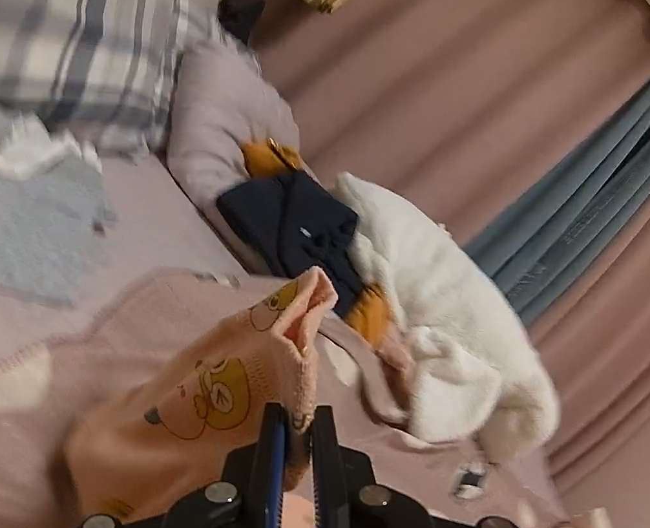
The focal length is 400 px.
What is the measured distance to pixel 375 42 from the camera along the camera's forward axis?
1.22 metres

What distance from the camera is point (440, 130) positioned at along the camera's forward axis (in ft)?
4.15

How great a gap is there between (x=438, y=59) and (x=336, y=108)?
0.41 m

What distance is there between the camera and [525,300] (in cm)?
128.2

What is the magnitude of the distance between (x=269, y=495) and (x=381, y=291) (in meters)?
0.54

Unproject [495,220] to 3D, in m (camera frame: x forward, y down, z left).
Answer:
(1.301, -0.167, -0.595)

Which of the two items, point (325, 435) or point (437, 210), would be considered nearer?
point (325, 435)

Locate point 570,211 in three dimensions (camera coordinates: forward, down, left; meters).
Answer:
(1.231, -0.216, -0.882)

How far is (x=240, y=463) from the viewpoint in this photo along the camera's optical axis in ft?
0.28

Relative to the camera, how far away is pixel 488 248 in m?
1.31

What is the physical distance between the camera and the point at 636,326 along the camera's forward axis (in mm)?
1265

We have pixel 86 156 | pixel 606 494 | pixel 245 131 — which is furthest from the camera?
pixel 606 494

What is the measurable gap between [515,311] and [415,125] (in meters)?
0.73

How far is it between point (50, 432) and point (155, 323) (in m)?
0.14

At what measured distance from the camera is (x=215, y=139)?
0.59 m

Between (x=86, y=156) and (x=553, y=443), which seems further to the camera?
(x=553, y=443)

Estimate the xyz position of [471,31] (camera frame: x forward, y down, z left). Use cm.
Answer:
(119.1, -85.7, -53.0)

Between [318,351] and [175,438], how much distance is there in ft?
0.99

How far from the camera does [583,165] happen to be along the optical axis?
1.21 m

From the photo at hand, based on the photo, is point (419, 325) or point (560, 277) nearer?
point (419, 325)

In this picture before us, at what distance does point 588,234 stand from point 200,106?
1.33 m

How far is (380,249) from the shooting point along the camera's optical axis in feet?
2.06

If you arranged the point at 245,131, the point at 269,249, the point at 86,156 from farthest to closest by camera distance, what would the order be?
the point at 245,131, the point at 269,249, the point at 86,156
